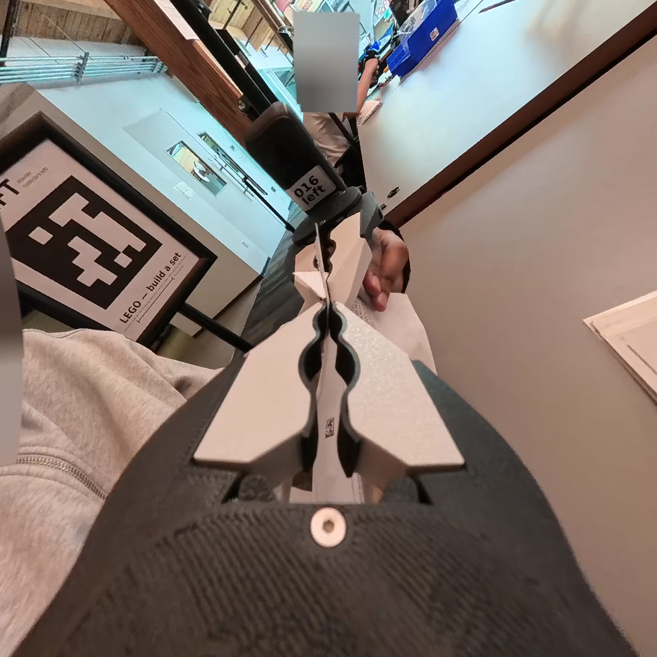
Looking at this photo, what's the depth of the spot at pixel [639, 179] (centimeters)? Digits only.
28.6
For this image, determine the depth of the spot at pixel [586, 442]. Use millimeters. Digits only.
200
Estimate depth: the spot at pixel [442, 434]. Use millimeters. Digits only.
70
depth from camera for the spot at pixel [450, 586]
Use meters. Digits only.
0.043
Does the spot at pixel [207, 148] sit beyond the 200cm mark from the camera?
Yes.
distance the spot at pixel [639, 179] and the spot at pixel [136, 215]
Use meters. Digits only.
0.687
